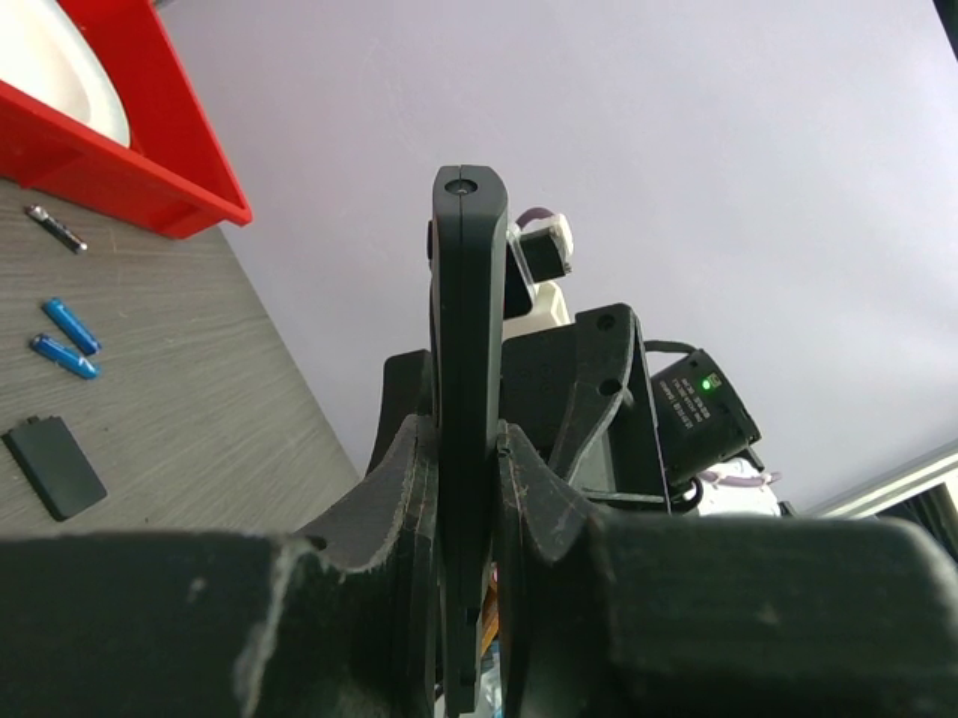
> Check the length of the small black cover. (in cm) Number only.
5.7
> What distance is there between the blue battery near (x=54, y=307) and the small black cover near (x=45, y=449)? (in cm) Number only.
10.7
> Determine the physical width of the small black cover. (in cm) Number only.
3.3
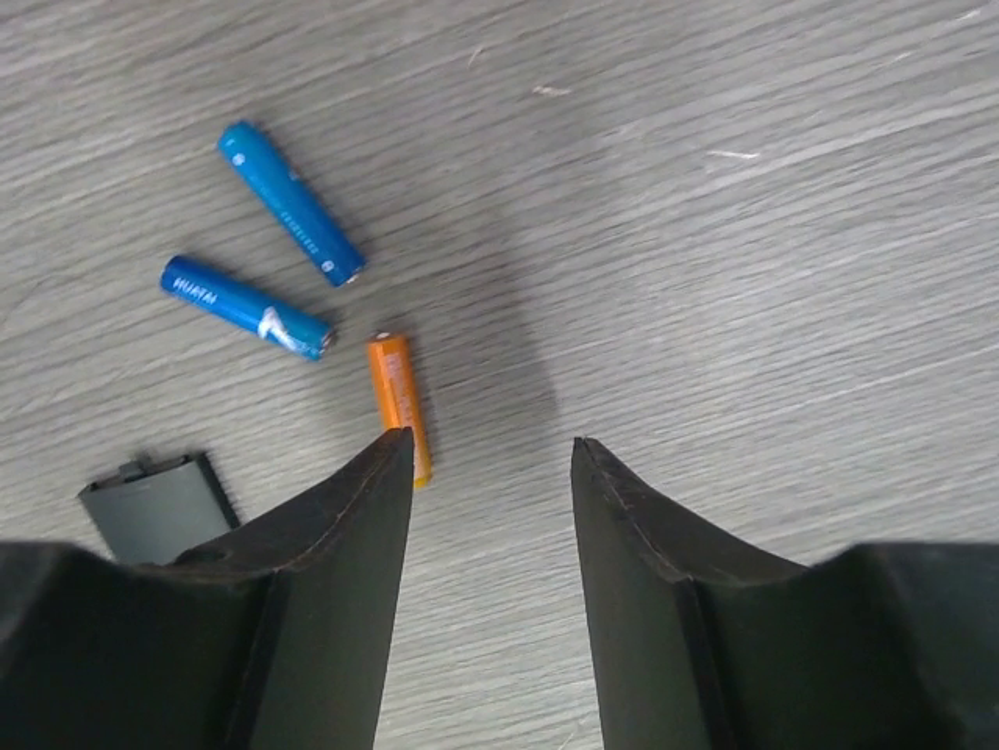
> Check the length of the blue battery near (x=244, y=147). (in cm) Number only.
4.4
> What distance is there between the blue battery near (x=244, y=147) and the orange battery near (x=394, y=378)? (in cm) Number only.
6.4
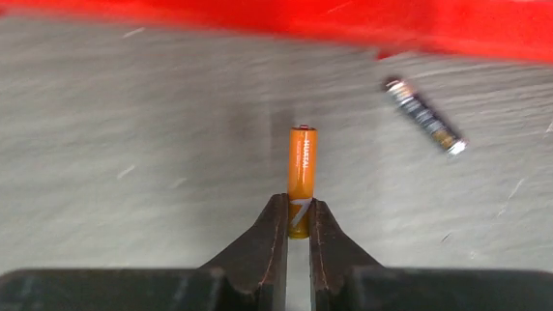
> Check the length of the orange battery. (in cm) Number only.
4.1
